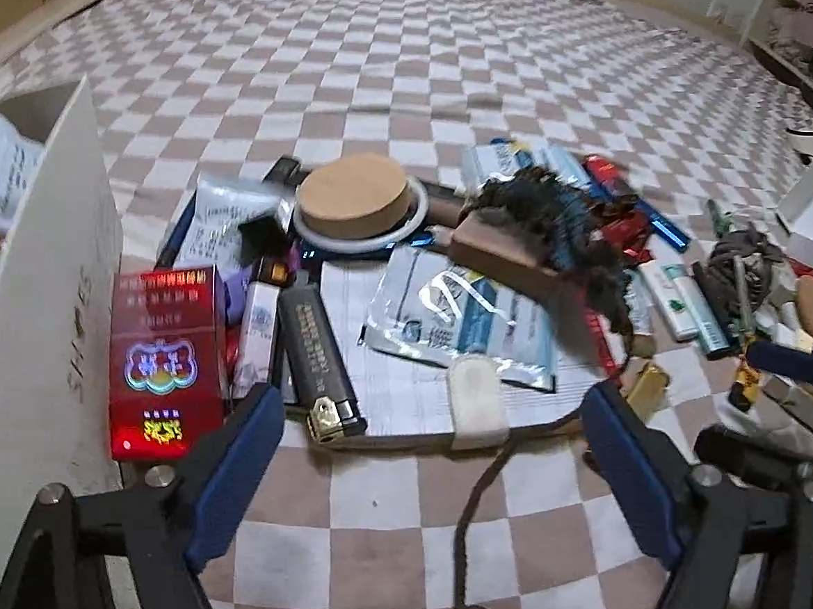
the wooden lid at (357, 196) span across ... 6.3 centimetres
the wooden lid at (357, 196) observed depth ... 23.9 centimetres
